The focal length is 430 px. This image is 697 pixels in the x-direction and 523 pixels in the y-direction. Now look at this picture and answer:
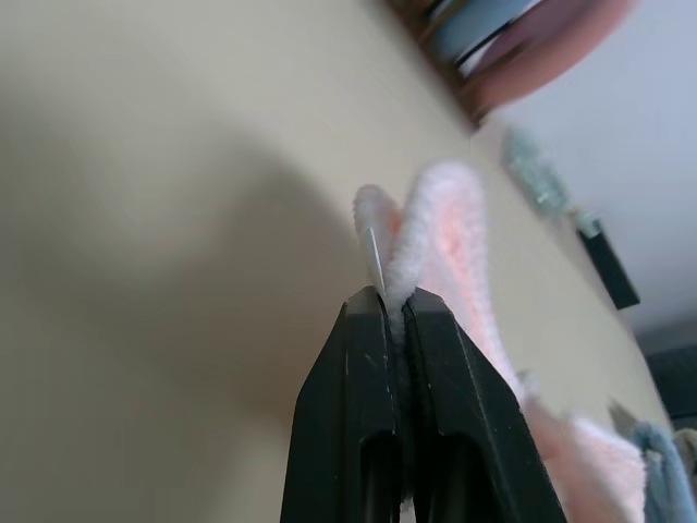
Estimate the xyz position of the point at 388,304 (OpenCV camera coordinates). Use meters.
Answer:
(0.007, 0.007, 0.078)

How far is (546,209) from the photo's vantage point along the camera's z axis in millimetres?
607

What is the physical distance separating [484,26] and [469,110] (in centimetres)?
8.8

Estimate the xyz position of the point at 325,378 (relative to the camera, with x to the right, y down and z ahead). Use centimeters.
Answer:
(-0.4, 1.8, 6.6)

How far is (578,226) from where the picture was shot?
32.37 inches

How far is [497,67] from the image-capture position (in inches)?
18.04

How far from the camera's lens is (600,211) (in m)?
0.824

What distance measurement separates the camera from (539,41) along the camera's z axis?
0.433 meters

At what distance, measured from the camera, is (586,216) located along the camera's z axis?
32.74 inches

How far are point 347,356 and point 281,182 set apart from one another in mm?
129

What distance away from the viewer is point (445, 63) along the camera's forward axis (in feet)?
1.522

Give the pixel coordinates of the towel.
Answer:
[440,213]

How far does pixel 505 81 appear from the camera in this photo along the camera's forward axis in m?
0.451

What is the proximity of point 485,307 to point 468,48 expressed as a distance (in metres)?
0.370

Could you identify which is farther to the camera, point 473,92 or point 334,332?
point 473,92

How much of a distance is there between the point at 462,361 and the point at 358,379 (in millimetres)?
17
